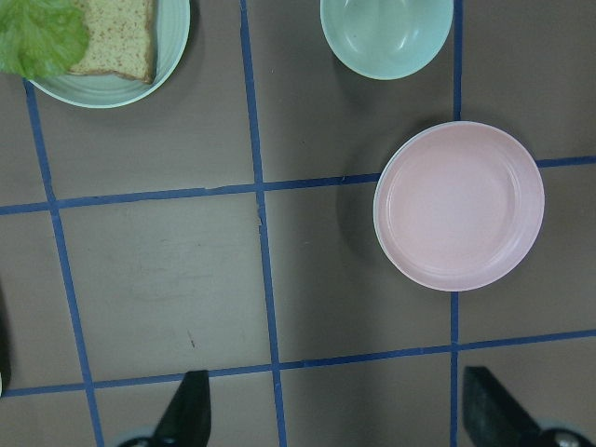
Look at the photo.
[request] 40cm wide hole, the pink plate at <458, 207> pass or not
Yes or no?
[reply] yes
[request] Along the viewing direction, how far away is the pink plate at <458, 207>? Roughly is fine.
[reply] 0.53m
